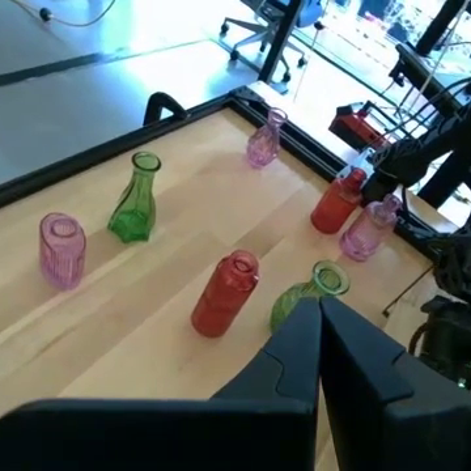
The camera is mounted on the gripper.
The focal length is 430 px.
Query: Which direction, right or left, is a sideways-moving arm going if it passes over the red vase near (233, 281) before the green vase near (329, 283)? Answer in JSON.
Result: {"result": "right"}
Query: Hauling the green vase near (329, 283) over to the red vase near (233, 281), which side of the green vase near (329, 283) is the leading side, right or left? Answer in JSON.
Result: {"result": "left"}
